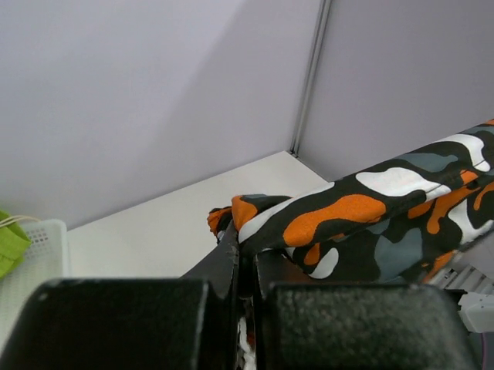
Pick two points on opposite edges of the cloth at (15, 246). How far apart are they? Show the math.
Actual size ≈ 9.6 cm
Edge pixels: (15, 223), (15, 267)
Size in the image = 267 - 223 = 44 px
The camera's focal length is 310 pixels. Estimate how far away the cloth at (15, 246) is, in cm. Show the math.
Distance = focal length · actual size / size in the image = 310 · 9.6 / 44 = 67.6 cm
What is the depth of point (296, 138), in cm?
126.0
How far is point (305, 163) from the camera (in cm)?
127.7
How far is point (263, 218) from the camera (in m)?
0.112
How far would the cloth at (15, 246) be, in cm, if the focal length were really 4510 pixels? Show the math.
Distance = focal length · actual size / size in the image = 4510 · 9.6 / 44 = 984.0 cm
